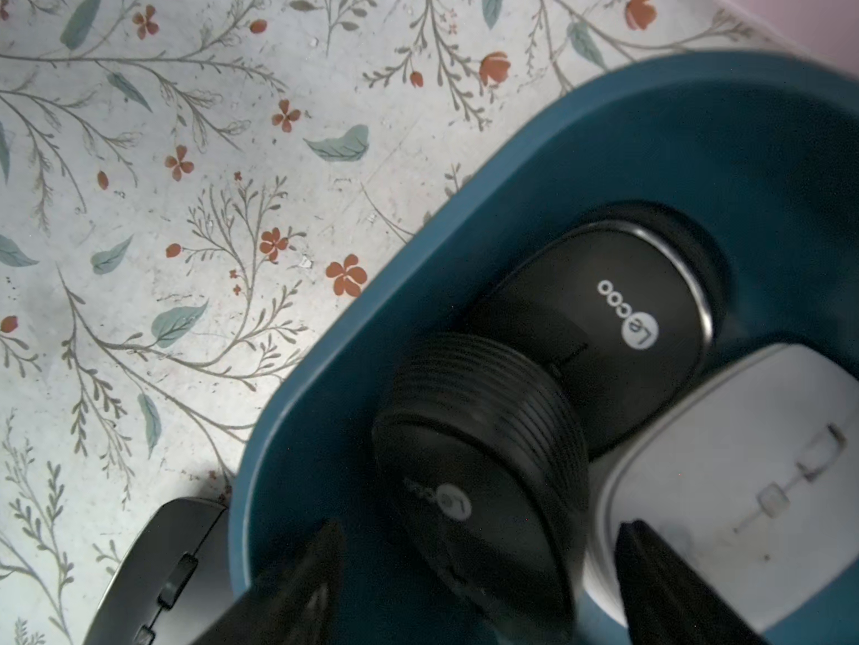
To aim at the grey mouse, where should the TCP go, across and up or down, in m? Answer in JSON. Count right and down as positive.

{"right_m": -0.118, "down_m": 0.057}

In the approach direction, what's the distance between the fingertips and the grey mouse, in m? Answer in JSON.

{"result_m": 0.019}

